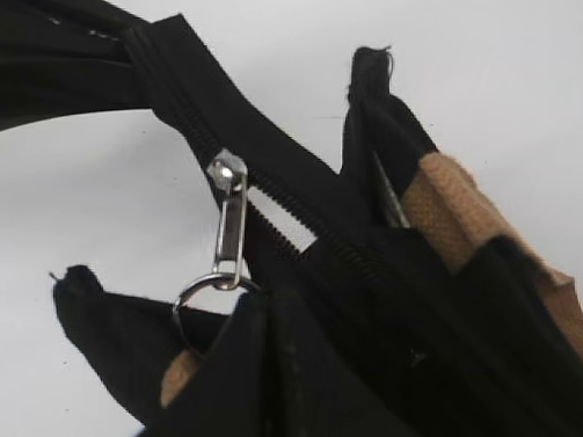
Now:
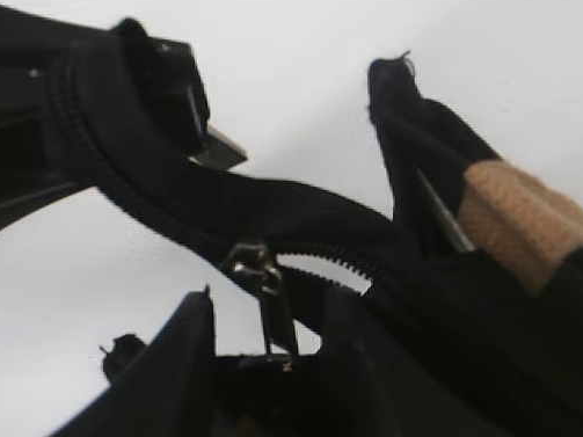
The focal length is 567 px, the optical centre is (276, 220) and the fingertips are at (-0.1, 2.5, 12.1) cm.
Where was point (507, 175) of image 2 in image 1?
[453, 167]
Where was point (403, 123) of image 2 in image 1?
[376, 108]
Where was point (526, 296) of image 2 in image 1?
[447, 272]
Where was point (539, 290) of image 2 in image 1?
[459, 268]
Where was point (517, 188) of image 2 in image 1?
[459, 179]
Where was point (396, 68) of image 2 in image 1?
[378, 59]
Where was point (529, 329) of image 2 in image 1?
[448, 296]
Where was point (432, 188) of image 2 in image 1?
[384, 171]
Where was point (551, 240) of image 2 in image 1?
[479, 225]
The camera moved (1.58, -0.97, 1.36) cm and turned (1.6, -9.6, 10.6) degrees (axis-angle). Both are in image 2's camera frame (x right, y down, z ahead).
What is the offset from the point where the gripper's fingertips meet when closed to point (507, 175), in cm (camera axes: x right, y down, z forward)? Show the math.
In image 1: (453, 167)
Lens distortion: small
Corrected for the turn = (453, 167) rotated by (-1.6, 9.6, -10.6) degrees = (550, 137)
Parallax in x = 550 - 507 = 43 px
Pixels from centre = 550 - 276 = 274 px
Depth = (focal length * move right - pixels from centre * move ahead) / parallax = (567 * 1.58 - 274 * 1.36) / 43 = (895.86 - 372.64) / 43 = 523.22 / 43 = 12.2 cm
Right of the camera = (x - centre x) * depth / focal length = (507 - 276) * 12.2 / 567 = 5.0 cm
Down from the camera = (y - centre y) * depth / focal length = (175 - 220) * 12.2 / 567 = -1.0 cm
From the fingertips = (right, down, depth) - fingertips = (5.0, -1.0, 12.2) - (-0.1, 2.5, 12.1) = (5.1, -3.5, 0.1) cm
Between the fingers? no
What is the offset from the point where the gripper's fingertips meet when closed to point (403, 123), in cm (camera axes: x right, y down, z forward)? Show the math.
In image 1: (376, 108)
Lens distortion: small
Corrected for the turn = (376, 108) rotated by (-1.6, 9.6, -10.6) degrees = (454, 94)
Parallax in x = 454 - 403 = 51 px
Pixels from centre = 454 - 276 = 178 px
Depth = (focal length * move right - pixels from centre * move ahead) / parallax = (567 * 1.58 - 178 * 1.36) / 51 = (895.86 - 242.08) / 51 = 653.78 / 51 = 12.8 cm
Right of the camera = (x - centre x) * depth / focal length = (403 - 276) * 12.8 / 567 = 2.9 cm
Down from the camera = (y - centre y) * depth / focal length = (123 - 220) * 12.8 / 567 = -2.2 cm
From the fingertips = (right, down, depth) - fingertips = (2.9, -2.2, 12.8) - (-0.1, 2.5, 12.1) = (3.0, -4.7, 0.7) cm
Between the fingers? no
